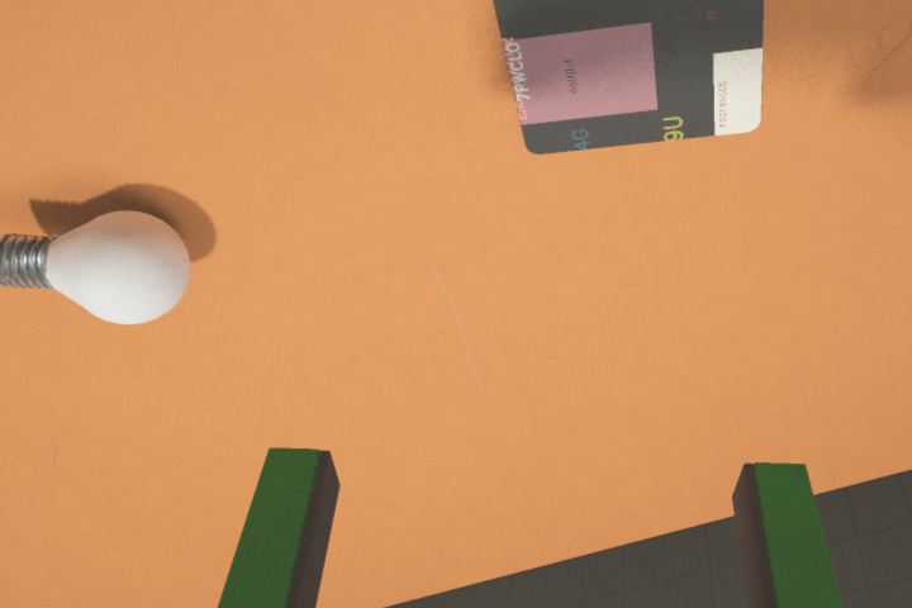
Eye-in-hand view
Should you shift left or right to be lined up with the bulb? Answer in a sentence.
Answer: That's left.
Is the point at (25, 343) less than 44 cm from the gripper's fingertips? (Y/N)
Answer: Y
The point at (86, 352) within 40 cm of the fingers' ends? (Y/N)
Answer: Y
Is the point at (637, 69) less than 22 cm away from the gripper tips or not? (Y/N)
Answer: Y
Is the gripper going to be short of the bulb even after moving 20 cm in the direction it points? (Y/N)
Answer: N
